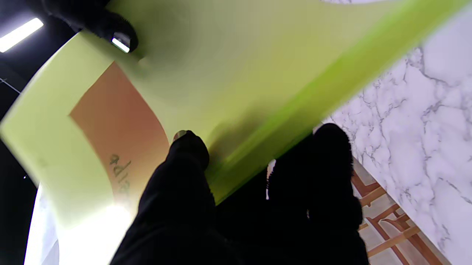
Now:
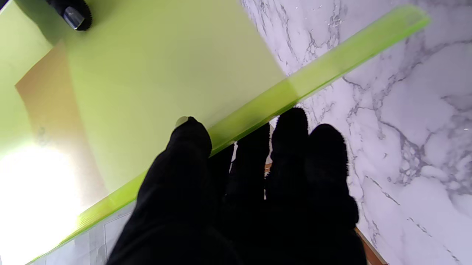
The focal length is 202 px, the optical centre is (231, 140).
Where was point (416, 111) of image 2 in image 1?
out of view
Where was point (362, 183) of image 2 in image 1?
[434, 185]
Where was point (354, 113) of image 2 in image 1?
[433, 111]
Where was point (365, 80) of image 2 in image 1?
[453, 76]
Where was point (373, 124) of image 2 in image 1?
[459, 125]
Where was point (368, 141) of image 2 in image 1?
[448, 142]
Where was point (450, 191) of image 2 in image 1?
out of view
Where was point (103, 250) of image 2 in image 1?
hidden
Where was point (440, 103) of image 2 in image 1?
out of view
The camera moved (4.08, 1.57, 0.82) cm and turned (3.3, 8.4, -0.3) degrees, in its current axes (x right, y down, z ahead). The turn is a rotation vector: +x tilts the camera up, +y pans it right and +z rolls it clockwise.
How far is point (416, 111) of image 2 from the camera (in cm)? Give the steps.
Same point in image 1: out of view, so can't triangulate
Depth ≈ 17.4 cm
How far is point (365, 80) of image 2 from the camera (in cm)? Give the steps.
Same point in image 1: (453, 76)
Lens distortion: too large to triangulate
Depth ≈ 20.9 cm
